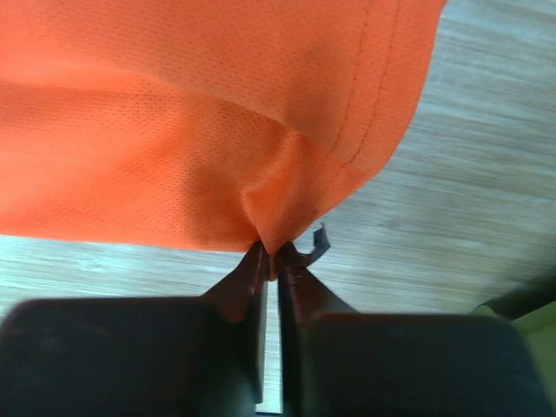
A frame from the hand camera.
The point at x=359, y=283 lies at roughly 169 millimetres from the camera.
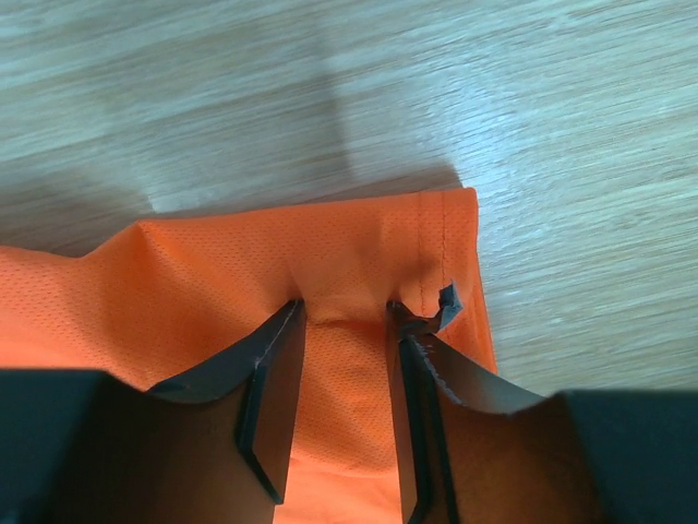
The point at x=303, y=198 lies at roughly 132 millimetres from the camera.
